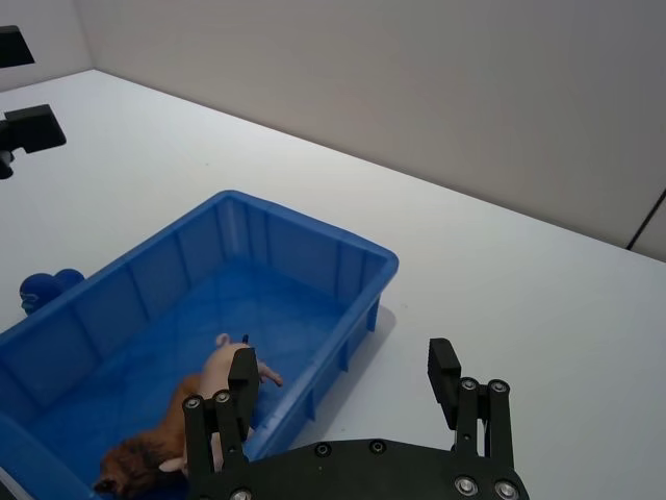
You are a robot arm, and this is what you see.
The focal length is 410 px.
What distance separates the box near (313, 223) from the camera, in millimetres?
approximately 350 millimetres
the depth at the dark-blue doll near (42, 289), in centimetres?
approximately 32.0 centimetres
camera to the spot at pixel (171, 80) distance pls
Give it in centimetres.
approximately 72.0 centimetres
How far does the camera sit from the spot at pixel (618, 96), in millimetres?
approximately 392 millimetres
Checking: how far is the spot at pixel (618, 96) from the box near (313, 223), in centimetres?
approximately 32.1 centimetres
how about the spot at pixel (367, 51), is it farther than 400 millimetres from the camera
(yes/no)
yes
